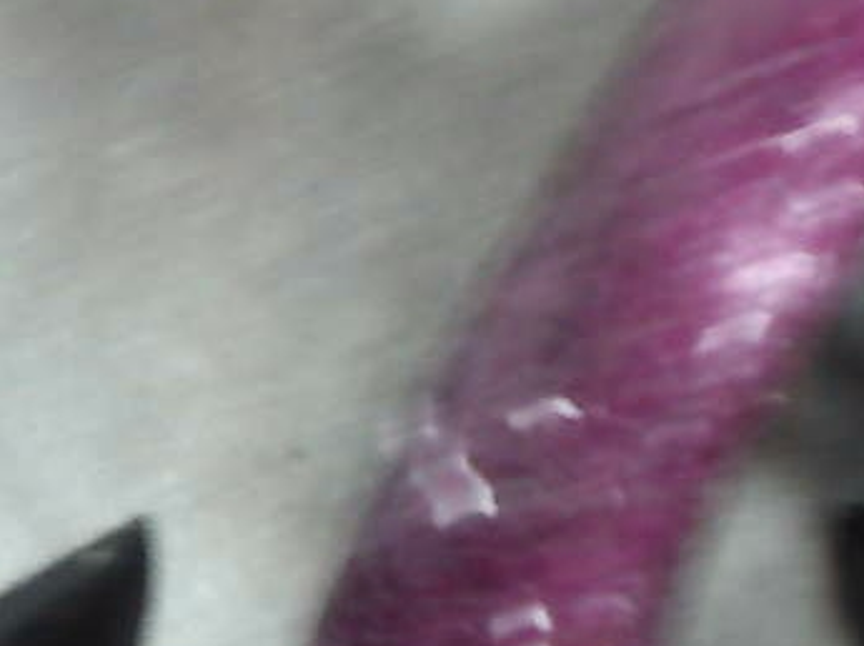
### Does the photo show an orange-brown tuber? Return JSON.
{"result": false}

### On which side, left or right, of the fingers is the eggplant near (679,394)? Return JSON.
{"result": "right"}

